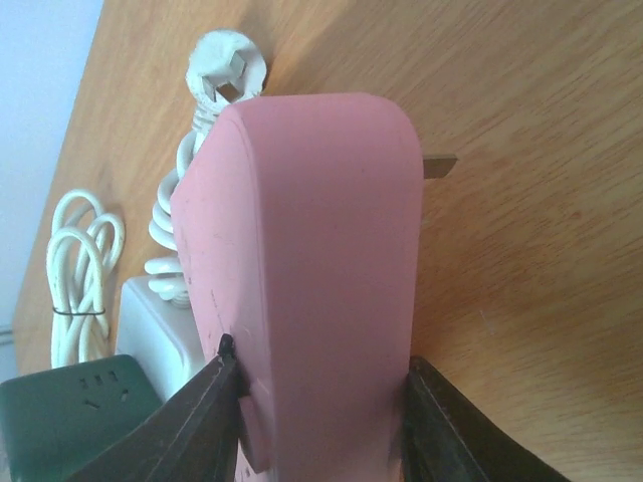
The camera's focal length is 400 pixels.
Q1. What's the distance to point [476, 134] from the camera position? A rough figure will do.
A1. Approximately 11 centimetres

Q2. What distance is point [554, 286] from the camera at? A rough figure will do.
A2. Approximately 10 centimetres

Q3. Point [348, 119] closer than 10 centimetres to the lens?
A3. Yes

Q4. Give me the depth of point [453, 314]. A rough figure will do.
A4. Approximately 11 centimetres

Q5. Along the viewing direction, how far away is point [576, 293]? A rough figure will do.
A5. Approximately 9 centimetres

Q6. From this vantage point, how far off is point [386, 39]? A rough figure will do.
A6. Approximately 13 centimetres

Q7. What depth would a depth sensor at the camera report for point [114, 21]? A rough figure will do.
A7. Approximately 30 centimetres

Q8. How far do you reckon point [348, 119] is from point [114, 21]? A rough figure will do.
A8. Approximately 31 centimetres

